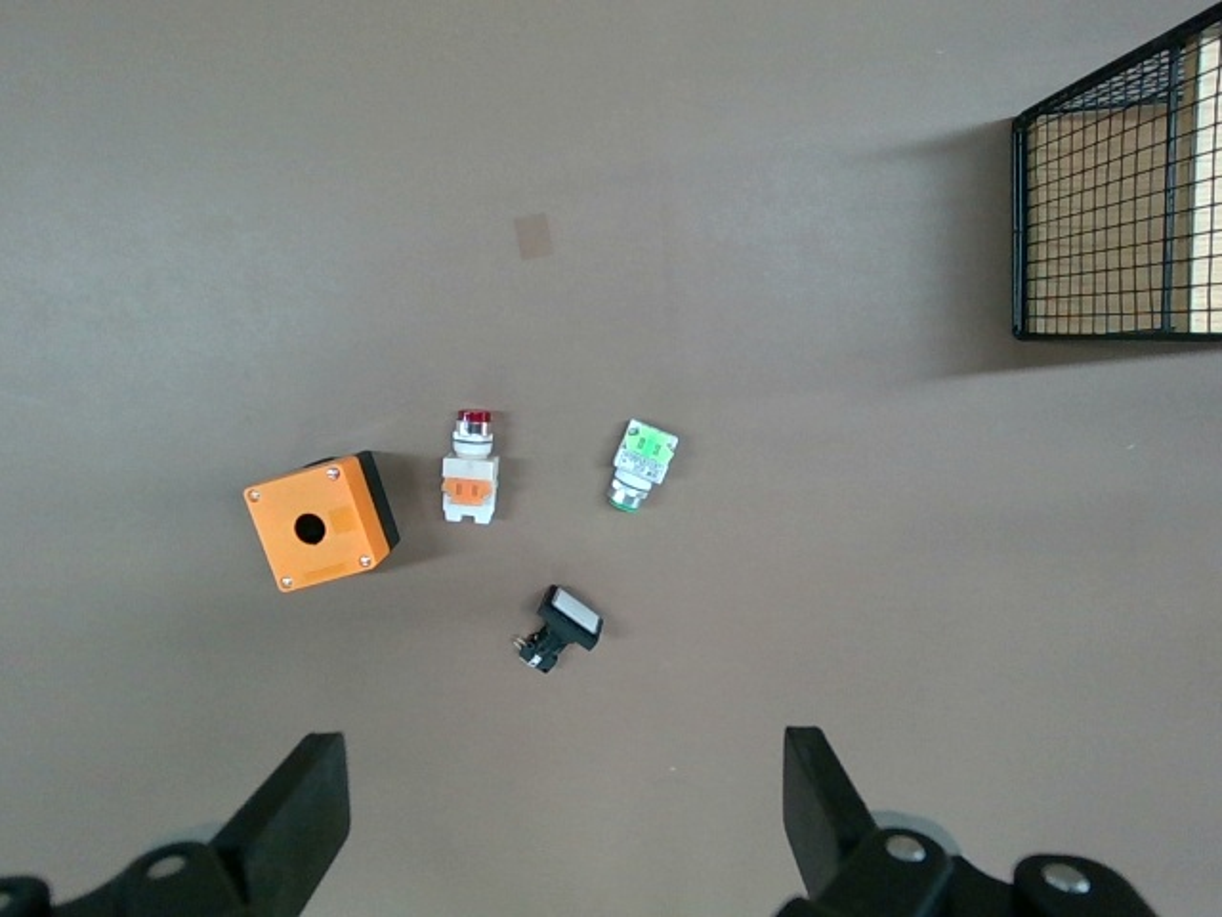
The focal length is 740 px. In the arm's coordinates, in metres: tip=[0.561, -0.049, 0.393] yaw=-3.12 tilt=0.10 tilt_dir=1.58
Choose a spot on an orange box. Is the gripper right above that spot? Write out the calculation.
Orange box: at (325, 524)
Going straight down, the gripper lands at: (604, 449)
Error right in the image ≈ -0.189 m
Error up in the image ≈ -0.038 m
Image right, in the arm's axes = (cos(yaw), sin(yaw)) = (cos(-3.12), sin(-3.12)) = (-1.000, -0.022)
Image up, in the arm's axes = (-sin(yaw), cos(yaw)) = (0.022, -1.000)
Move = error right × image right + error up × image up = -0.189 × (-1.000, -0.022) + (-0.038) × (0.022, -1.000) = (0.188, 0.042) m
Target = tip + move = (0.561, -0.049) + (0.188, 0.042) = (0.749, -0.007) m
Length of the move = √(0.188² + 0.042²) = 0.193 m
Lined up (within 0.02 m)? 0.193 ≥ 0.02, so no
